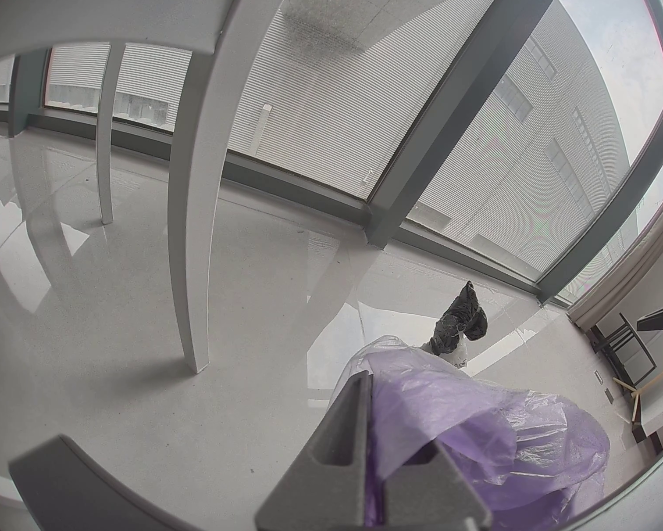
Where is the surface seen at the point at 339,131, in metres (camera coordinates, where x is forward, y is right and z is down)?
(0.625, 0.013, -0.402)

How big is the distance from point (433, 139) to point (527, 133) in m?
0.49

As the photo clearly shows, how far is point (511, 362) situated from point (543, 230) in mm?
820

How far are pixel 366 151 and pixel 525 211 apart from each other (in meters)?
0.81

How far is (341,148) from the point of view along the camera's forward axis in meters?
0.66

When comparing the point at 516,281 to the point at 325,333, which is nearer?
the point at 325,333

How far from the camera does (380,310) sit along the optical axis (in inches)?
20.82

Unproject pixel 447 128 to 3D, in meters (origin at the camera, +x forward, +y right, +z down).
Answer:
(0.479, 0.290, -0.357)

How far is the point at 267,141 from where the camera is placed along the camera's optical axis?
62.8cm

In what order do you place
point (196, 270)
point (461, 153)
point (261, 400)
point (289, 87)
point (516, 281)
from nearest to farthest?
1. point (196, 270)
2. point (261, 400)
3. point (289, 87)
4. point (461, 153)
5. point (516, 281)

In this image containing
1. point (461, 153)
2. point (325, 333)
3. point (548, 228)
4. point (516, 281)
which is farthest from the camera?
point (516, 281)

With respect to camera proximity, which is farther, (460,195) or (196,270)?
(460,195)

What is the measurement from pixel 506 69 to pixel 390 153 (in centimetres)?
43.0

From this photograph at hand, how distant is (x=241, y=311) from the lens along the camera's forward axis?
0.39 meters

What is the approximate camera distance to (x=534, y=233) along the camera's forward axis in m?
0.90

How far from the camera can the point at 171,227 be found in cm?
15.0

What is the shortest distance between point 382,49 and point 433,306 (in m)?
0.76

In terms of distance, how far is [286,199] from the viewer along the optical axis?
69.7 centimetres

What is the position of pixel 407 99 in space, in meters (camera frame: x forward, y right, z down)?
(0.556, 0.211, -0.499)

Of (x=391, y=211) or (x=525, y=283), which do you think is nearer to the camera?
(x=391, y=211)

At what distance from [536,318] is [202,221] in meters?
1.47

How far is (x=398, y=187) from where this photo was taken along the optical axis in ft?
2.04

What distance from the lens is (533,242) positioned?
0.94 meters
